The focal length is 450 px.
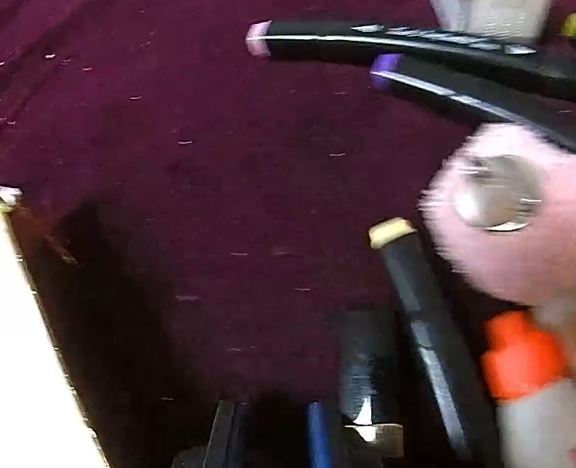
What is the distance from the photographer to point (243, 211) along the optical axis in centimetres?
15.4

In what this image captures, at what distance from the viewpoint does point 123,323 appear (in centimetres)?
15.2

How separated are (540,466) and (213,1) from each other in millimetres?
233

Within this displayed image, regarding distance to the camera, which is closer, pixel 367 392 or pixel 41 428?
pixel 367 392

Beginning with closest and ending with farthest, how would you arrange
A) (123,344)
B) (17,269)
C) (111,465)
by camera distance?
1. (111,465)
2. (17,269)
3. (123,344)

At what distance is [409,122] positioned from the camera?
0.150m

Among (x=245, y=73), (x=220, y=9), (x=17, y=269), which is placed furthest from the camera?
(x=220, y=9)

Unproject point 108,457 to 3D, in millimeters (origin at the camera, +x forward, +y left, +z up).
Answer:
(98, 47, -57)

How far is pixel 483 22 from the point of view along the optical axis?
0.137 metres

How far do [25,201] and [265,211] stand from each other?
12.7 cm

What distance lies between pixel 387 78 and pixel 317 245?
0.063 m

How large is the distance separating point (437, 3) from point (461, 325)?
5.11 inches

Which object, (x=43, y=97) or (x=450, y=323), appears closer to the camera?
(x=450, y=323)

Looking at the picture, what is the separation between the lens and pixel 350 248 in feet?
0.457

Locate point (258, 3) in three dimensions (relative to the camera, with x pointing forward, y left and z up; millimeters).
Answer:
(194, 13, 112)

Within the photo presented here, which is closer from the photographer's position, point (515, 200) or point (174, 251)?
point (515, 200)

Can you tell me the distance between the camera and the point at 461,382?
0.103 m

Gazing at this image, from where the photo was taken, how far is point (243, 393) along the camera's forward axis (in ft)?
0.430

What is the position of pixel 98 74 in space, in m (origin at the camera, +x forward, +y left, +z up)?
(0.209, 0.097, 0.087)

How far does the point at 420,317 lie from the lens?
113 mm

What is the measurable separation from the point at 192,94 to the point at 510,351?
0.508 ft

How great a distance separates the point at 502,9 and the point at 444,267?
3.74 inches

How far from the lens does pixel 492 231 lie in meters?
0.108
